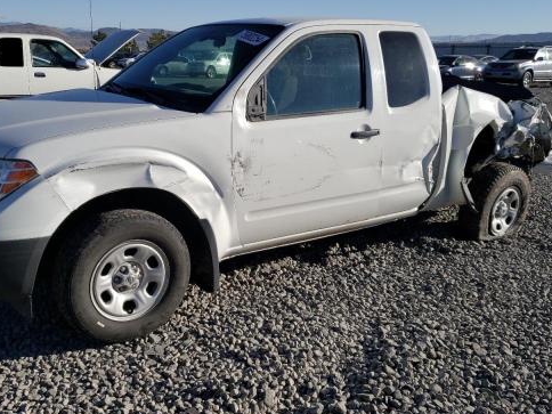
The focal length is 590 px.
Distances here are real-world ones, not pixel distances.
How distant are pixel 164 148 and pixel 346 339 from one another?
1559 millimetres

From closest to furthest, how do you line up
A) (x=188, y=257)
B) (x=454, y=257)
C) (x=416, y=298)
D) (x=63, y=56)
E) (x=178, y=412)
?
1. (x=178, y=412)
2. (x=188, y=257)
3. (x=416, y=298)
4. (x=454, y=257)
5. (x=63, y=56)

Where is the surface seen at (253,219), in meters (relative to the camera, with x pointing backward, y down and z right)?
(-3.75, 0.08, -0.14)

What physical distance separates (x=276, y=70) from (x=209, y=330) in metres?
1.68

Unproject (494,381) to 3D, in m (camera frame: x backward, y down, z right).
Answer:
(-3.24, 0.93, 1.16)

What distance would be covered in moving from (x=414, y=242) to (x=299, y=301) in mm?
1707

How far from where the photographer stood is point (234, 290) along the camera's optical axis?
4206 millimetres

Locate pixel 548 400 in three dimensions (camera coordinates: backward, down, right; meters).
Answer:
(-3.09, 0.98, 1.37)

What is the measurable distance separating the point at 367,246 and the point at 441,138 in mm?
1111

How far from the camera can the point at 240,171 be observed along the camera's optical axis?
3.60m

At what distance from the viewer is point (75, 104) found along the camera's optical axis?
3.70 meters

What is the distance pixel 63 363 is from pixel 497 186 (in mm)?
3855

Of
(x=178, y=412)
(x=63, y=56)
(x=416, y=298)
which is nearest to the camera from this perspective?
(x=178, y=412)

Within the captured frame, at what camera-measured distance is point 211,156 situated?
3.48m

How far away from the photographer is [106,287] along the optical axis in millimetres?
3267

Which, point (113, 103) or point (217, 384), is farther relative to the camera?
point (113, 103)

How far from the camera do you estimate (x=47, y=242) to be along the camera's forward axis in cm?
300

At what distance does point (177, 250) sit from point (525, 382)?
202 cm

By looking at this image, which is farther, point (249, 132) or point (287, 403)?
point (249, 132)

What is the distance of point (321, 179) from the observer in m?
3.97

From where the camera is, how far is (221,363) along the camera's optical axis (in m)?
3.27

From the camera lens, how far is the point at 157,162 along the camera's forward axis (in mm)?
3271

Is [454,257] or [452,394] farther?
[454,257]
